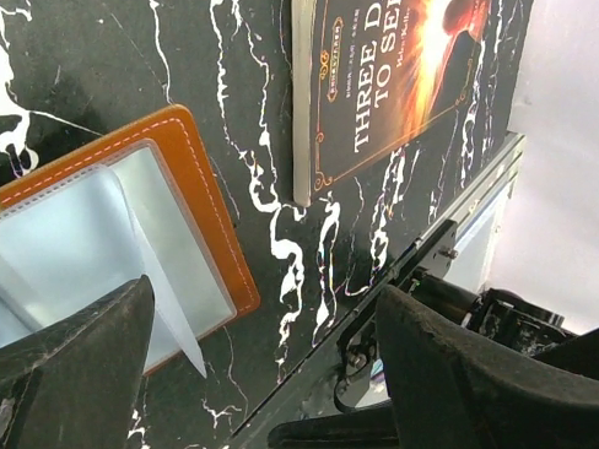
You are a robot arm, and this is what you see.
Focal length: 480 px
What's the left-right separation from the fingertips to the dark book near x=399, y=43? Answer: Right: 7 cm.
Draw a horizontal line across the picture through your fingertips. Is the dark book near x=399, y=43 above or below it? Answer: Above.
